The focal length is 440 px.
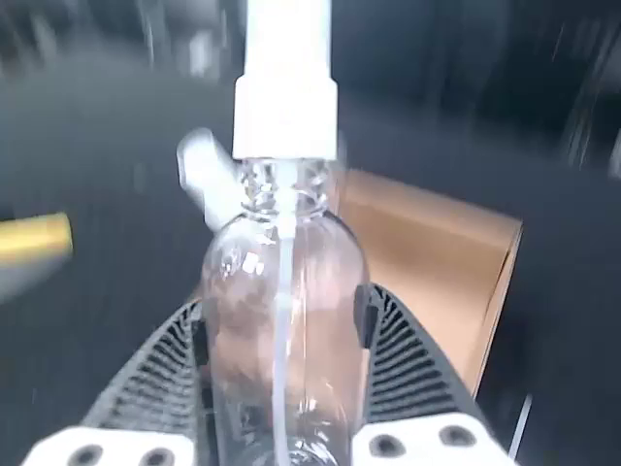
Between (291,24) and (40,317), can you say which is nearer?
(291,24)

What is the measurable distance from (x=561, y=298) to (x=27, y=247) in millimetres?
401

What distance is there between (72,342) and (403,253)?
23.5 centimetres

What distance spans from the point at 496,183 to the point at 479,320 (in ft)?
0.479

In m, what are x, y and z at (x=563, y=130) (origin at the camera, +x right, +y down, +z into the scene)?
(0.769, -0.291, 1.316)

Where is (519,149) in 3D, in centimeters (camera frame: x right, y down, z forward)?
(19.8, -7.3, 40.8)

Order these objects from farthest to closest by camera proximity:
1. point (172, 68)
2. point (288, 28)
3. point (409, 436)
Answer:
1. point (172, 68)
2. point (288, 28)
3. point (409, 436)

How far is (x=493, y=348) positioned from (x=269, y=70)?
9.45 inches

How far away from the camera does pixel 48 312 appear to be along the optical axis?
1.024 feet

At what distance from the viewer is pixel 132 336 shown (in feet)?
0.968

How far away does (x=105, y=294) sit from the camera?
12.58 inches

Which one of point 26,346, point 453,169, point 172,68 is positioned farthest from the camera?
point 172,68

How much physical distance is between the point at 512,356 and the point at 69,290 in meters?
0.306

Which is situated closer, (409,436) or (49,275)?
(409,436)

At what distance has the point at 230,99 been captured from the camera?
0.498m

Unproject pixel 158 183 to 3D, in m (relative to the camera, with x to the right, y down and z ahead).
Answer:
(-0.134, -0.041, 0.404)

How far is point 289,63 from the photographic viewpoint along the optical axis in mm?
102

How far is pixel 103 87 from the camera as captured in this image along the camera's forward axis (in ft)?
1.758

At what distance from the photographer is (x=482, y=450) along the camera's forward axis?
74 mm

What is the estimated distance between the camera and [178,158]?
0.426 metres

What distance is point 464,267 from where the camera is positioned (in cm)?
30.2

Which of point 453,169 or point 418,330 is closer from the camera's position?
point 418,330

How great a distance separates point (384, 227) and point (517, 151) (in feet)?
0.582
